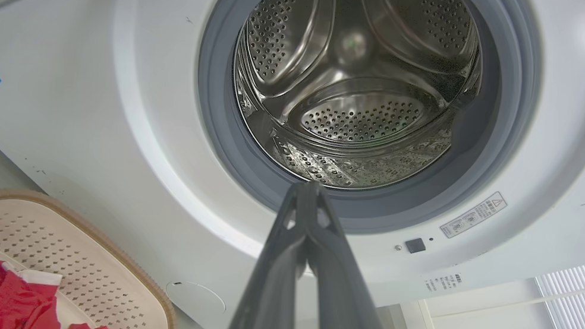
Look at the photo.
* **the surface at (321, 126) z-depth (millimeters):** 762
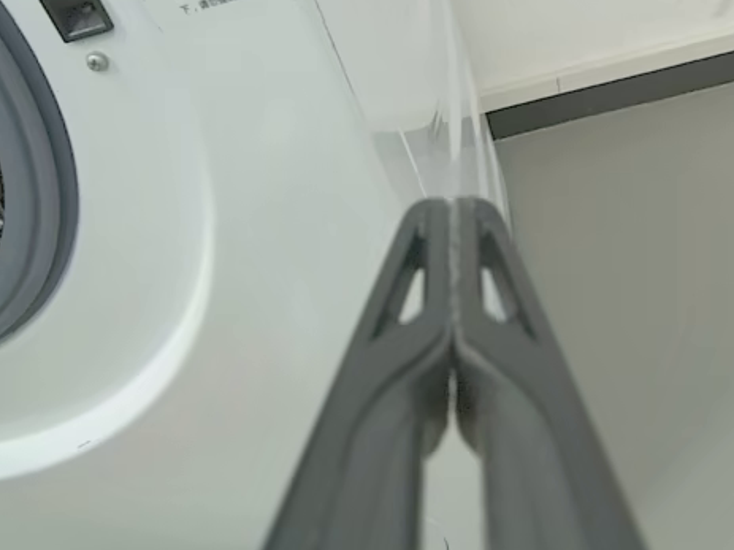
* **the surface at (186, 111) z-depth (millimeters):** 335
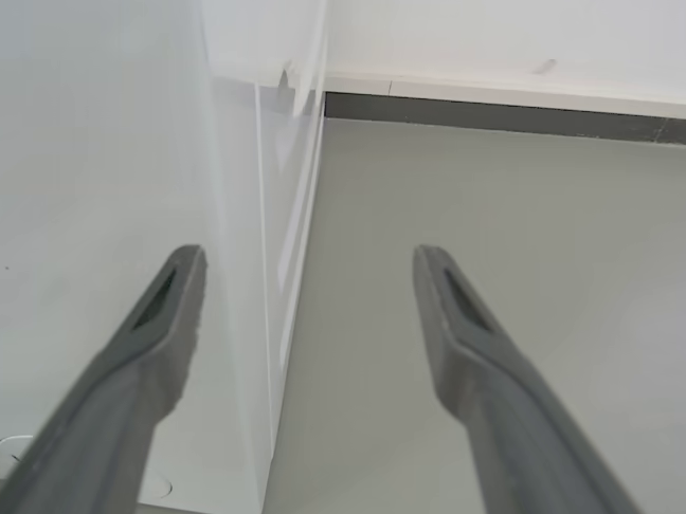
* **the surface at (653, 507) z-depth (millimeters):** 451
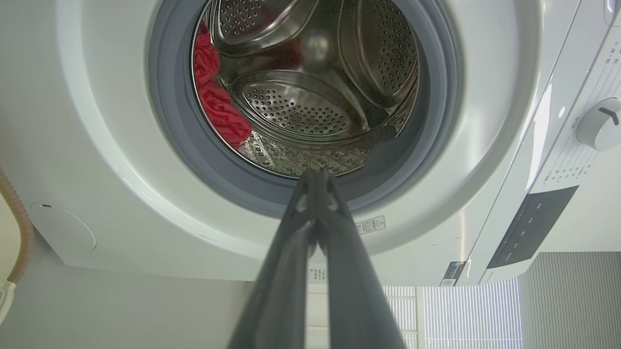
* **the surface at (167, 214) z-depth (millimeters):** 401
